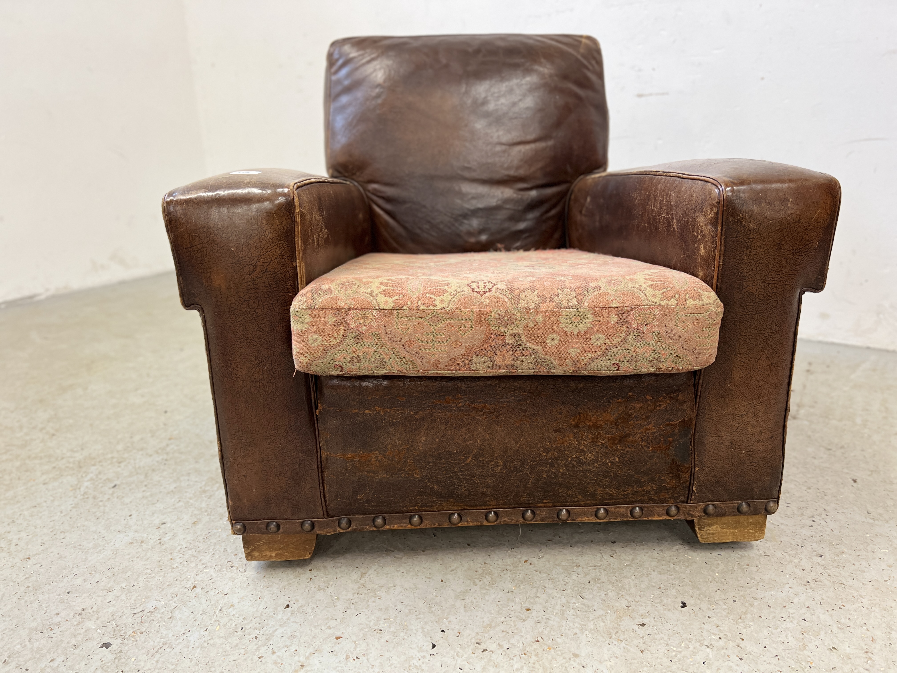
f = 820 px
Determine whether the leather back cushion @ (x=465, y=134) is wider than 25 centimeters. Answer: yes
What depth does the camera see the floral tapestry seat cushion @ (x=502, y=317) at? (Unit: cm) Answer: It's about 101.0 centimeters away.
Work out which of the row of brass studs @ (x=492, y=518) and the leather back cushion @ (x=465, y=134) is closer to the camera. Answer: The row of brass studs is closer.
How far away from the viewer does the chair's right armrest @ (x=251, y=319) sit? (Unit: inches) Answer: It's roughly 41.5 inches from the lens.
